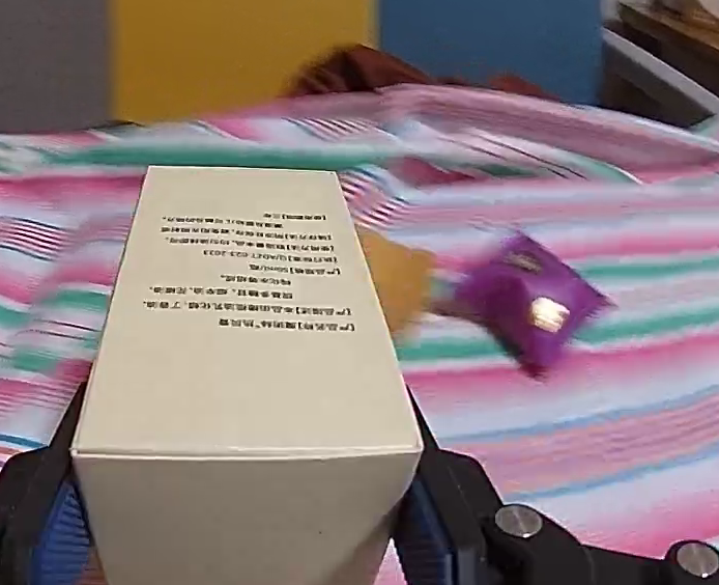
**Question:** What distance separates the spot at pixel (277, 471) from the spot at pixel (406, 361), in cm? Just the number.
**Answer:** 18.6

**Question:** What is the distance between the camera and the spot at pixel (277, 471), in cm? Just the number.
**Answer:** 8.7

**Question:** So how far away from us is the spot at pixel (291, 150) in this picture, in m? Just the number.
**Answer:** 0.365

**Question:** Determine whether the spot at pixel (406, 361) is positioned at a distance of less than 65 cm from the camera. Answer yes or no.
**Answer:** yes

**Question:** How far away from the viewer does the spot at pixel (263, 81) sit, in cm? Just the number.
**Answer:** 86.1

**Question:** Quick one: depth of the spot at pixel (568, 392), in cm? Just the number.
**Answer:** 26.4

